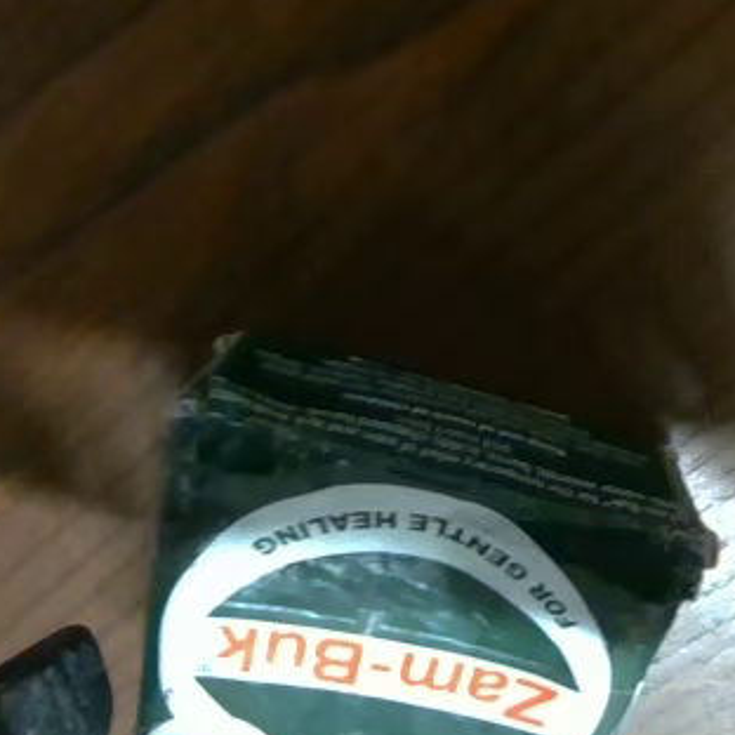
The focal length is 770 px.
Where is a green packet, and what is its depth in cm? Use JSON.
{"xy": [432, 552], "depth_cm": 8.7}
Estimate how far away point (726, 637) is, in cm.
12.2
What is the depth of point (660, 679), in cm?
12.5
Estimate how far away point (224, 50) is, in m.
0.089
